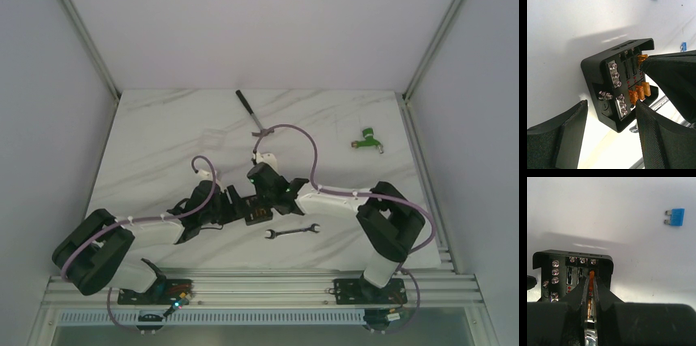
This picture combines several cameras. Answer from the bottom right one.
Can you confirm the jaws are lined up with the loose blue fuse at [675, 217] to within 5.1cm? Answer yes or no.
no
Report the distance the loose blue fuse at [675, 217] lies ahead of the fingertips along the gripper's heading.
0.052m
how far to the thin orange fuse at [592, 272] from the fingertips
0.008m
